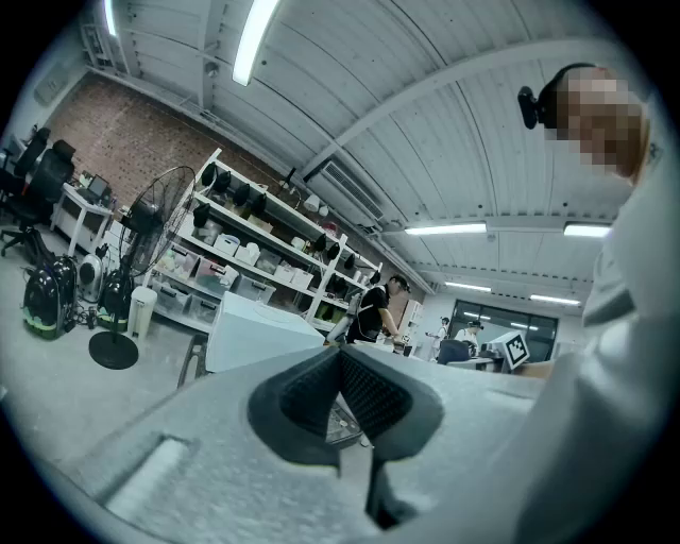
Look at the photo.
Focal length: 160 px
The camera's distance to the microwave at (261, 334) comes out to 0.53 m.
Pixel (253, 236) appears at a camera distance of 2.10 m.
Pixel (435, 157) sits 1.45 m from the camera.
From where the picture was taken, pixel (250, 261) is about 1.61 m away.
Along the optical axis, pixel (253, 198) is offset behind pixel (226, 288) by 0.29 m.
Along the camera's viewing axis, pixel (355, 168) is 2.12 m out.
